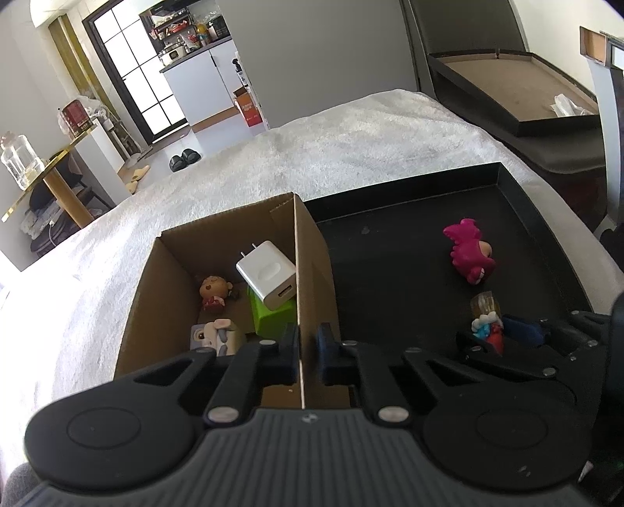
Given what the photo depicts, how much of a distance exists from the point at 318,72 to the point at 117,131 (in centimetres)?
238.7

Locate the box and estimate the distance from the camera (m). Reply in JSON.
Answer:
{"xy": [308, 281], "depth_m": 0.189}

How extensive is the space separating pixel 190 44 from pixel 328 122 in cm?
241.0

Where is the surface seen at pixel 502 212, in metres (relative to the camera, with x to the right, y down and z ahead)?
(0.223, -0.055, 0.277)

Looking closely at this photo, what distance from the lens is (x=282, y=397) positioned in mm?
214

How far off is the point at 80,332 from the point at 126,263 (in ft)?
0.52

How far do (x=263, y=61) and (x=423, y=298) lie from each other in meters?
1.46

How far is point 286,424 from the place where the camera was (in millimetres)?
56

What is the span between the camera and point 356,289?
0.28m

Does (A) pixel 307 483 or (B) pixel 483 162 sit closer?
(A) pixel 307 483

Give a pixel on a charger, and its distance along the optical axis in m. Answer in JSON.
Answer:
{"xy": [266, 273], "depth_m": 0.217}

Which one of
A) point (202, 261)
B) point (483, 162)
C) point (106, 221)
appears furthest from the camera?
point (106, 221)

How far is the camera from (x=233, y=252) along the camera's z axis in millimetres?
284

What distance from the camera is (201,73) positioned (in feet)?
6.72

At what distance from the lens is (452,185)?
0.31 metres

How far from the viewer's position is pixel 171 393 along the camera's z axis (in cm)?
6.4

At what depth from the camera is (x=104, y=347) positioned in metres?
0.33

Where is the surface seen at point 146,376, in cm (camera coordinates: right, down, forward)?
(-5.0, 3.5, 7.4)

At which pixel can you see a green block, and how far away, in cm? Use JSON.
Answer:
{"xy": [273, 318], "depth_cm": 22.4}

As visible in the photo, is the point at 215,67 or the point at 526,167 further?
the point at 215,67
